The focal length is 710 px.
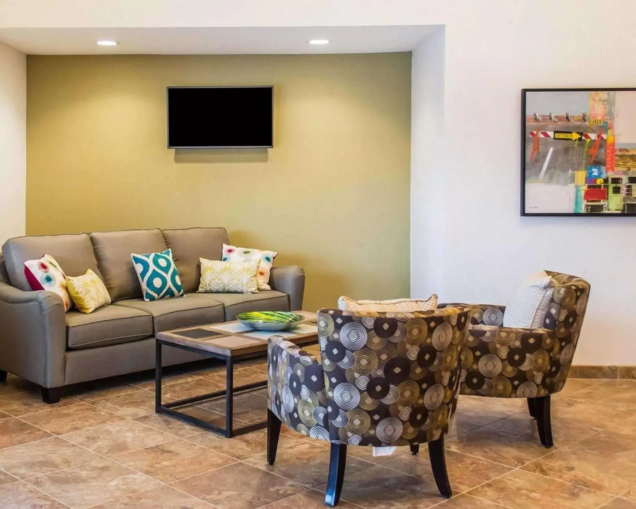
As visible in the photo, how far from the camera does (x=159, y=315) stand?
4.66 metres

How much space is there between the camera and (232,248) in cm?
567

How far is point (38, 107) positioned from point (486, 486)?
474cm

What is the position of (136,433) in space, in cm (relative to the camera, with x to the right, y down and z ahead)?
(-93, 92, 364)

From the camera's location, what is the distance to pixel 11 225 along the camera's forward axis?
5652mm

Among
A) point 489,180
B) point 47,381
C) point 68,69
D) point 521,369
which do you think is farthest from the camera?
point 68,69

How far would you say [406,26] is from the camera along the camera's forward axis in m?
4.91

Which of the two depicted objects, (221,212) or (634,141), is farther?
(221,212)

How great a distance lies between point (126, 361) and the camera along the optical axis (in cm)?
449

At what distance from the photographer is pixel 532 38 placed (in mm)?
4770

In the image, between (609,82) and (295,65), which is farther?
(295,65)

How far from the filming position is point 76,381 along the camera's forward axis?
13.9 feet

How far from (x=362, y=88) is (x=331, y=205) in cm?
101

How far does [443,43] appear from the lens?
15.9 ft

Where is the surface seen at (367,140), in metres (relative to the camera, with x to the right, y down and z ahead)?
(0.41, -0.96, 5.96)

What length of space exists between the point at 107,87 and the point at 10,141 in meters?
0.90

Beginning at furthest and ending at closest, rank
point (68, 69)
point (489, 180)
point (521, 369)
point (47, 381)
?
point (68, 69)
point (489, 180)
point (47, 381)
point (521, 369)

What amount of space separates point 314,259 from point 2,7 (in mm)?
2997

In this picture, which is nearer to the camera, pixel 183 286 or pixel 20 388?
pixel 20 388

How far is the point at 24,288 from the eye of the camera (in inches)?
177

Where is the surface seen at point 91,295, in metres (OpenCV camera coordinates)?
(-1.46, 0.27, 4.56)

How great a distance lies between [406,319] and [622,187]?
282 cm

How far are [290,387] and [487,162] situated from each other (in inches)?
102
